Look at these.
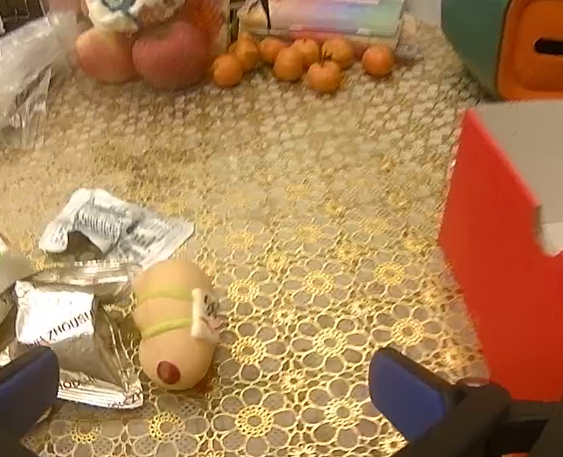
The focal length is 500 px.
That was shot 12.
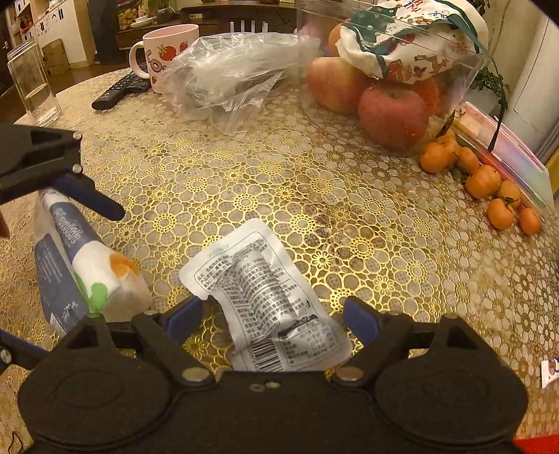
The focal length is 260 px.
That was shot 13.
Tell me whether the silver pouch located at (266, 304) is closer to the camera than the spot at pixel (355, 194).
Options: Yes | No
Yes
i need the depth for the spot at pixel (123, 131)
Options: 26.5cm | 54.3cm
26.5cm
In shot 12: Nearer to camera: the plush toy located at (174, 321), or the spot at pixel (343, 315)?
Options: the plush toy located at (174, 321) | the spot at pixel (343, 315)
the plush toy located at (174, 321)
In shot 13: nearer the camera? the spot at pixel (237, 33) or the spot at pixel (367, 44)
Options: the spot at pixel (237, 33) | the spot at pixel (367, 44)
the spot at pixel (367, 44)
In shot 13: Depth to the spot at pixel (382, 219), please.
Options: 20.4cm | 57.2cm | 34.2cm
20.4cm
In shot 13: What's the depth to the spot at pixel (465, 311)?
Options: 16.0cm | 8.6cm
16.0cm
